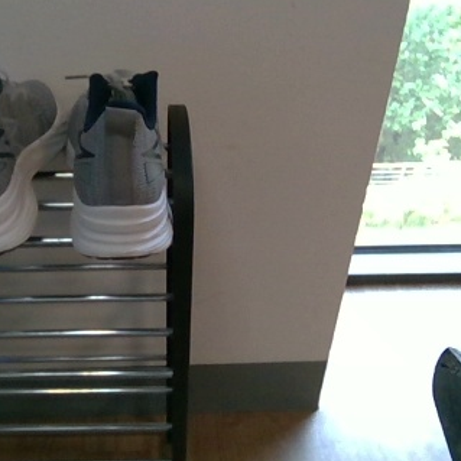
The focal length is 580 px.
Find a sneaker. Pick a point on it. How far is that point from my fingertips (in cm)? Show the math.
Where the fingertips would meet: pixel (194, 363), depth: about 10.0 cm
Sneaker: pixel (122, 216), depth: about 42.4 cm
Forward = object depth - fingertip depth = 42.4 - 10.0 = 32.4 cm
Right of the fingertips: about -2.8 cm
Down from the fingertips: about -3.6 cm
Total distance = sqrt(forward^2 + right^2 + down^2) = sqrt(32.4^2 + (-2.8)^2 + (-3.6)^2) = 32.7 cm
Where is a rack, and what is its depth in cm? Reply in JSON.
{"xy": [114, 429], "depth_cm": 86.2}
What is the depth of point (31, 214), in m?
0.468
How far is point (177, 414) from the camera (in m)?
0.587
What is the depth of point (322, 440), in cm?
91.7
